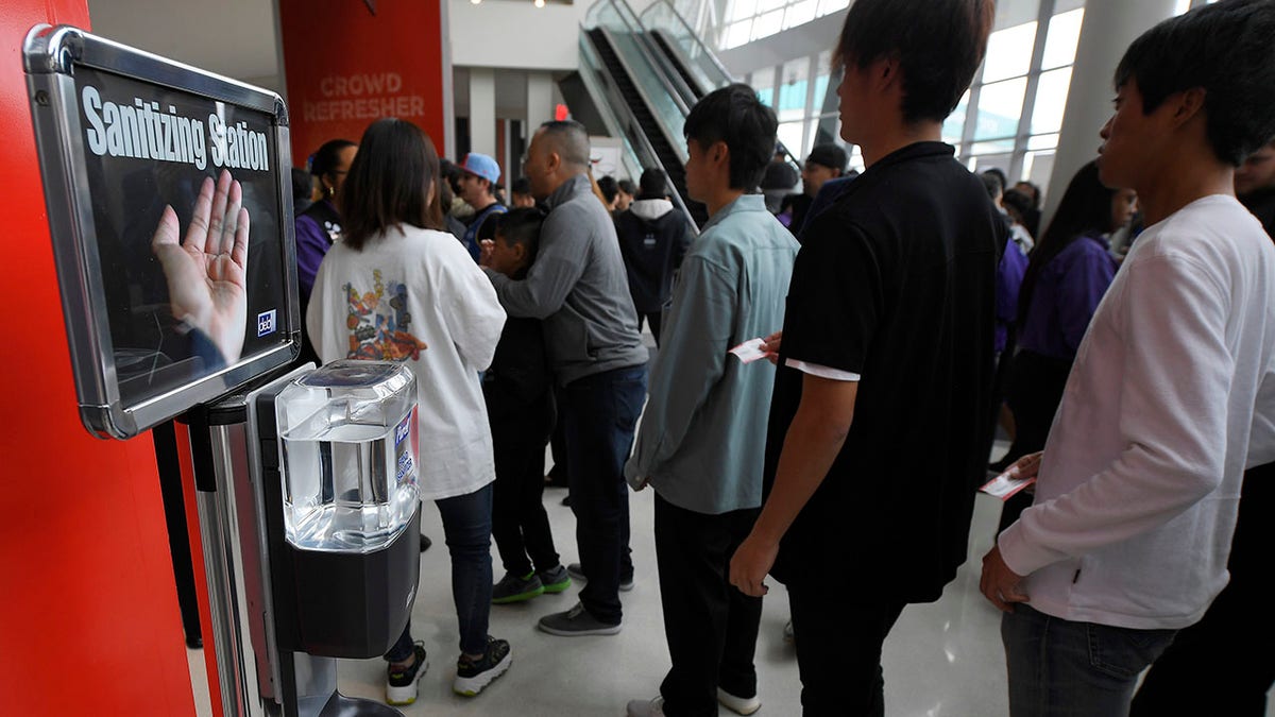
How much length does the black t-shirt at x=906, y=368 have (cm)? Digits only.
81
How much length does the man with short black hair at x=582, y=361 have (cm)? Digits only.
169
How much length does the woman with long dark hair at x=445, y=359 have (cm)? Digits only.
150
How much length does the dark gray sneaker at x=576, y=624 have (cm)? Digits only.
27
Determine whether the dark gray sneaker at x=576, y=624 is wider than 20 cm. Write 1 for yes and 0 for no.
0
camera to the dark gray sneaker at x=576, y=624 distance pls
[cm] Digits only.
268
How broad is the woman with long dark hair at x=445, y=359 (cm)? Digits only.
42
